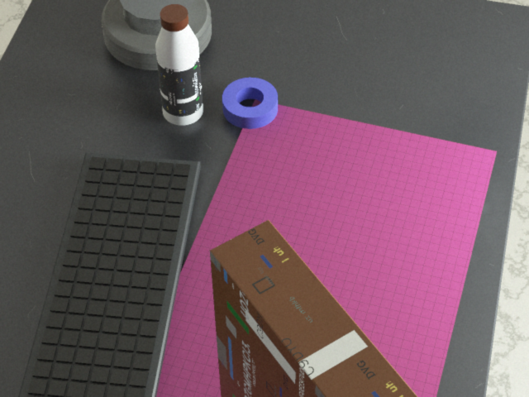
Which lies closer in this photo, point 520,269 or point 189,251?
point 189,251

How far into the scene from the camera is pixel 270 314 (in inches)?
35.27

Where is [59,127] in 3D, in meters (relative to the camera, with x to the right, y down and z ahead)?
(-0.238, -0.082, 1.400)

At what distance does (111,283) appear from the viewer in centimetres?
124.1

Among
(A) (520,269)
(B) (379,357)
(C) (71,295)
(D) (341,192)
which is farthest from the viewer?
(A) (520,269)

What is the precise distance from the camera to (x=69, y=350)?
1.187 meters

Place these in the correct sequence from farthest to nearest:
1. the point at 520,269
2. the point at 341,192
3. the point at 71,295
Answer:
the point at 520,269 > the point at 341,192 > the point at 71,295

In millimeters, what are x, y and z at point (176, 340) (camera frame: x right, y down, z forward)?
(-88, 142, 1213)

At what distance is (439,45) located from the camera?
1479mm

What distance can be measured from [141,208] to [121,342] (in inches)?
6.70

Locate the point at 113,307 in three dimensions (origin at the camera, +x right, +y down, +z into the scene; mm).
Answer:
(-152, 109, 1219)

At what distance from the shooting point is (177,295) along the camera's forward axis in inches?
49.12

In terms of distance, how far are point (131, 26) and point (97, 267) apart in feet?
1.116

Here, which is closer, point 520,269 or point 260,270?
point 260,270

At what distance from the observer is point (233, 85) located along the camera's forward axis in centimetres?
141.1

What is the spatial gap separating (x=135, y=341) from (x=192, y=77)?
0.320 metres

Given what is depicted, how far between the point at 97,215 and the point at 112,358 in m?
0.179

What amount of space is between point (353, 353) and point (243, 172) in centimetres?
50.6

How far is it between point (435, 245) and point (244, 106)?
291mm

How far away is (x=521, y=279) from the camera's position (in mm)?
2295

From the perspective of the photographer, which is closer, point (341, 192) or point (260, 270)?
point (260, 270)

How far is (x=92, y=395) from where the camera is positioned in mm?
1155

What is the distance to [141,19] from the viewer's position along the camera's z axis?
4.688 ft
